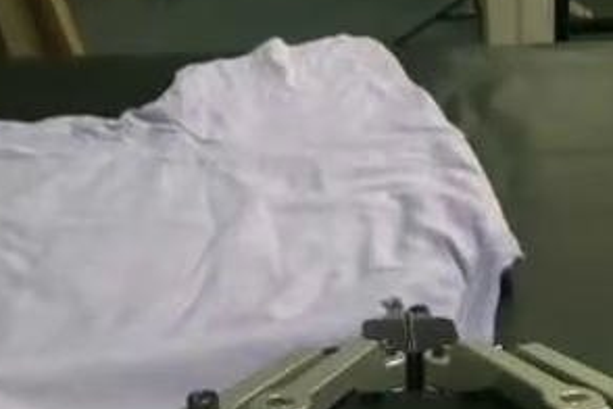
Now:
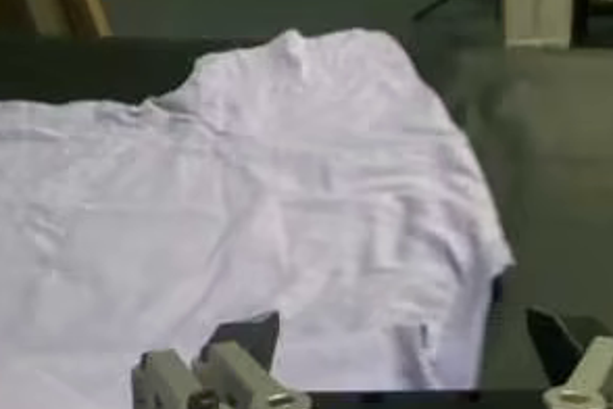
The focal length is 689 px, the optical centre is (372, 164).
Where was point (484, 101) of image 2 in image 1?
[478, 97]
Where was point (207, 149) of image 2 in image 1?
[191, 157]
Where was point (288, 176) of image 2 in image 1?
[278, 180]
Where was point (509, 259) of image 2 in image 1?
[518, 252]
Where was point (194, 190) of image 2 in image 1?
[178, 200]
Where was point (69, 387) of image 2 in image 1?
out of view
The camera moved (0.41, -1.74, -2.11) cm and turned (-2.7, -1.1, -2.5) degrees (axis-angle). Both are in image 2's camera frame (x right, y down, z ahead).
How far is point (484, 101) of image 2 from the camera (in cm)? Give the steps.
Match in image 1: (478, 97)
Lens distortion: small
Without the rotation = (478, 97) rotated by (2.7, 1.1, 2.5) degrees = (496, 69)
Disparity in y = 69 - 101 = -32 px
Pixels from centre = 69 - 164 = -95 px
Depth = (focal length * move down - pixels from centre * move ahead) / disparity = (689 * (-1.74) - (-95) * (-2.11)) / (-32) = (-1198.86 - 200.45) / (-32) = -1399.31 / (-32) = 43.7 cm
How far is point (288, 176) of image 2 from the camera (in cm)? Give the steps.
Match in image 1: (278, 180)
Lens distortion: small
Without the rotation = (278, 180) rotated by (2.7, 1.1, 2.5) degrees = (292, 144)
Disparity in y = 144 - 176 = -32 px
Pixels from centre = 144 - 164 = -20 px
Depth = (focal length * move down - pixels from centre * move ahead) / disparity = (689 * (-1.74) - (-20) * (-2.11)) / (-32) = (-1198.86 - 42.2) / (-32) = -1241.06 / (-32) = 38.8 cm
